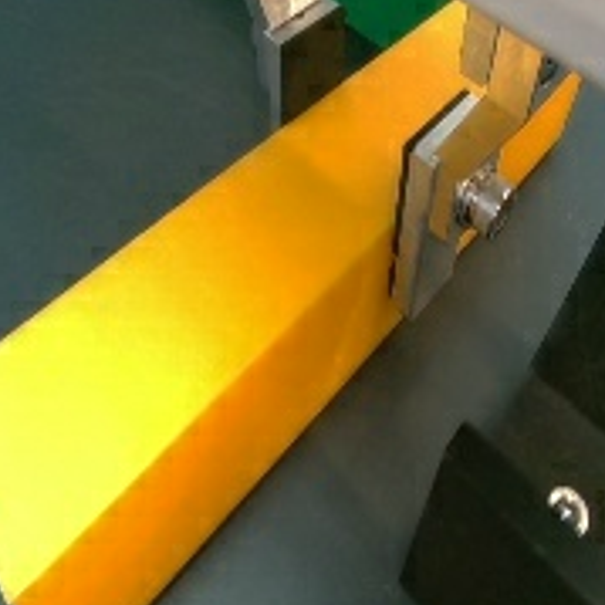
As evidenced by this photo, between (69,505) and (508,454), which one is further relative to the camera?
(508,454)

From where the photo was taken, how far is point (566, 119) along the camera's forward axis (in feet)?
0.633

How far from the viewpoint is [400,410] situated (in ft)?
0.470

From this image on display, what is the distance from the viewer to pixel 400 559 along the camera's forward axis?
0.123 meters

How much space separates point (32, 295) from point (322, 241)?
0.097 meters

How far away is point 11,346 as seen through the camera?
0.101 meters

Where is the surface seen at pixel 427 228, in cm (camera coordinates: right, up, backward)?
(2.7, 1.2, -11.5)

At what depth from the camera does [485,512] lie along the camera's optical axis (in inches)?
3.21

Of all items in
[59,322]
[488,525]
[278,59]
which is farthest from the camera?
[278,59]

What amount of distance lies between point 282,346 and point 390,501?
4.7 centimetres

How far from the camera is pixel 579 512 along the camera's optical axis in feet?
0.377

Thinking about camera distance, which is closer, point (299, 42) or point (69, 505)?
point (69, 505)

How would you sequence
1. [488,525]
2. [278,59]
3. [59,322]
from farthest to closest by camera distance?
[278,59] > [59,322] > [488,525]

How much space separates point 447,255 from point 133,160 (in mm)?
119

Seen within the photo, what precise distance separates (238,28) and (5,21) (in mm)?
100

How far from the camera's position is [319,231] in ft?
0.391

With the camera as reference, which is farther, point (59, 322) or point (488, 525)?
point (59, 322)

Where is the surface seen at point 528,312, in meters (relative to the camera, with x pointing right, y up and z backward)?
(0.070, -0.002, -0.160)

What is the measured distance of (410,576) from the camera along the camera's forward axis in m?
0.114

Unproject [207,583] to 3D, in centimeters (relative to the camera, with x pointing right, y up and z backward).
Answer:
(-2.2, -4.9, -12.1)

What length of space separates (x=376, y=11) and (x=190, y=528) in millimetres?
178

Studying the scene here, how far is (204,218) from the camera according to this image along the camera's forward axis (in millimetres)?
119

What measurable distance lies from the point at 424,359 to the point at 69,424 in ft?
0.314
